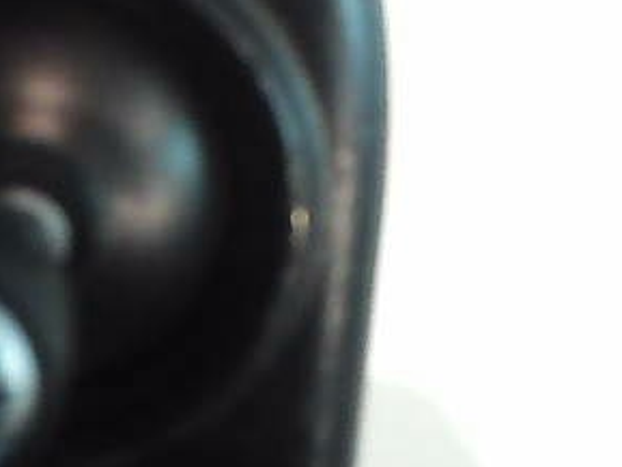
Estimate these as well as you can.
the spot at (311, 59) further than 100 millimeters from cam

No

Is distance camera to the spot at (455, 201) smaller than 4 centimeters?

No

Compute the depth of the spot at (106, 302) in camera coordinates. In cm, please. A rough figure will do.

That's 6 centimeters.

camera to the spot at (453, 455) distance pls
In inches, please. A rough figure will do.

I'd estimate 4 inches.

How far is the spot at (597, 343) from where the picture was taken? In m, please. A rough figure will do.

It's about 0.10 meters away.

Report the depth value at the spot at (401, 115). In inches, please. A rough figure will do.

Looks like 4 inches.

